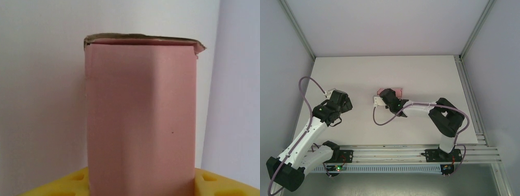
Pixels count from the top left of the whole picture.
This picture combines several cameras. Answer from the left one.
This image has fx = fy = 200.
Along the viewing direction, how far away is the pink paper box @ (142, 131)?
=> The camera is 6.8 cm from the pink paper box @ (142, 131).
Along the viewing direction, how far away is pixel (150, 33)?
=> The camera is 21.5 cm from pixel (150, 33).
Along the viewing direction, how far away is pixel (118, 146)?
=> The camera is 6.8 cm from pixel (118, 146).
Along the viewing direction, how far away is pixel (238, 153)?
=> The camera is 46.8 cm from pixel (238, 153).
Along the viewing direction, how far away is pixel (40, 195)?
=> The camera is 6.8 cm from pixel (40, 195).
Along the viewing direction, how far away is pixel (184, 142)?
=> The camera is 7.3 cm from pixel (184, 142).
